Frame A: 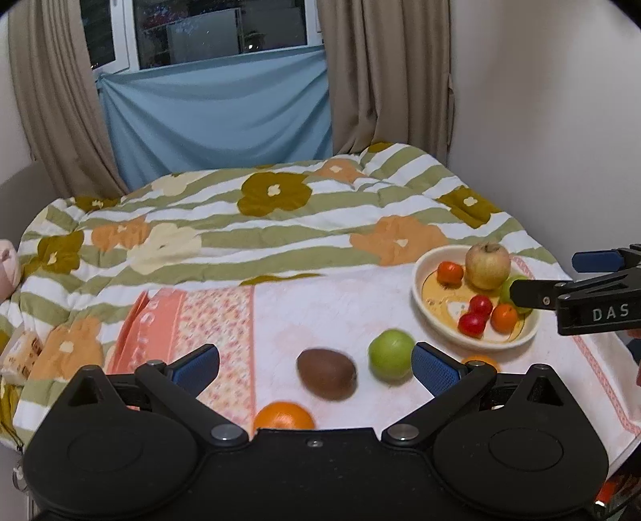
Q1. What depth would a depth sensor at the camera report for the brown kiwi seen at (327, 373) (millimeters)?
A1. about 286 millimetres

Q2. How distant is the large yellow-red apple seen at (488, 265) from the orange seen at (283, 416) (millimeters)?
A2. about 318 millimetres

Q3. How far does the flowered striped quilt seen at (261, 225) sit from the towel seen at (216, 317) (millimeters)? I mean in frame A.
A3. about 536 millimetres

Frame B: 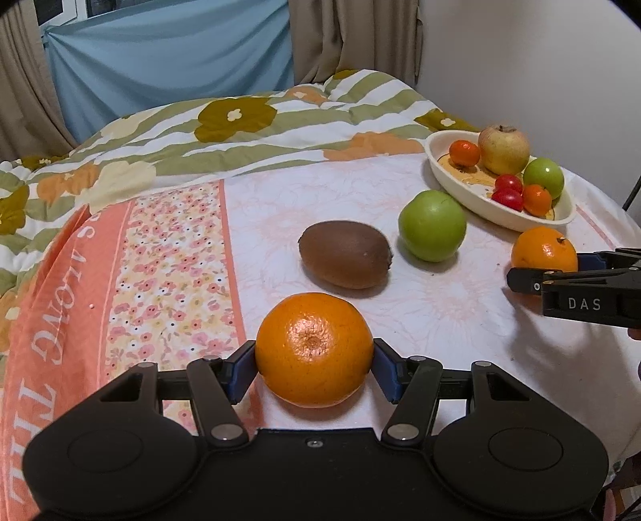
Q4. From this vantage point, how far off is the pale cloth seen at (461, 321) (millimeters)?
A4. about 191 millimetres

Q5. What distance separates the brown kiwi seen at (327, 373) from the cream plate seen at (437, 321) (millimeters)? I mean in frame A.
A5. about 142 millimetres

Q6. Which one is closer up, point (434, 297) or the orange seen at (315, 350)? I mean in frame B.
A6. the orange seen at (315, 350)

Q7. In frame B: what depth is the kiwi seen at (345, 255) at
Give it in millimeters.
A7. about 189 millimetres

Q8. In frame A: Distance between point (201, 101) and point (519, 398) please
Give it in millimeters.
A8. about 1563 millimetres

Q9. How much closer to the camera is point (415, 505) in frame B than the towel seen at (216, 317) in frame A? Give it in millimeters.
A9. 353 millimetres

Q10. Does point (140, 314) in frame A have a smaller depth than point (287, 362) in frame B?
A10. no

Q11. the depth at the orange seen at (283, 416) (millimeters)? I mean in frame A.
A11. about 240 millimetres

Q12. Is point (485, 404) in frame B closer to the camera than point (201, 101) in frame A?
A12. yes

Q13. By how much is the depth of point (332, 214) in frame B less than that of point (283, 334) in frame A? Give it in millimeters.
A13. 101 millimetres

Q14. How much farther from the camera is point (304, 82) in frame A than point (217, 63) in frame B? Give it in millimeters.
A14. 181 millimetres

